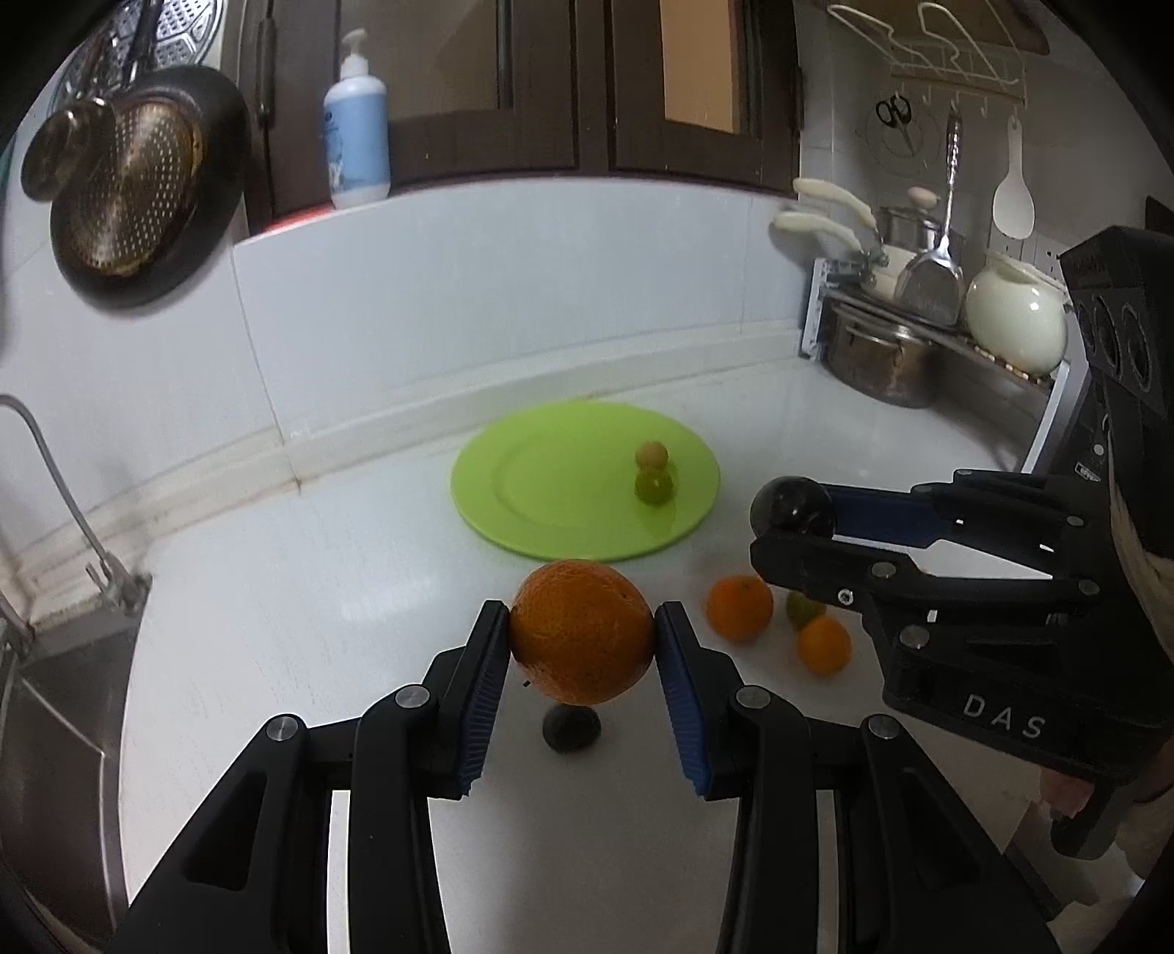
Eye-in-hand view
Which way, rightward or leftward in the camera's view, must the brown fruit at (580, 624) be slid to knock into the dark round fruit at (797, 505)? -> Rightward.
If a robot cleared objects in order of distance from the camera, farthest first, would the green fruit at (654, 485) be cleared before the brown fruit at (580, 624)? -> Yes.
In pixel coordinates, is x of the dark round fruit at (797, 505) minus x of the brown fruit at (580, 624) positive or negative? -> Positive.
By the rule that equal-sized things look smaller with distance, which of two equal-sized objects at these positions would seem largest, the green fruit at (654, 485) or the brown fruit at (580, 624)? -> The brown fruit.
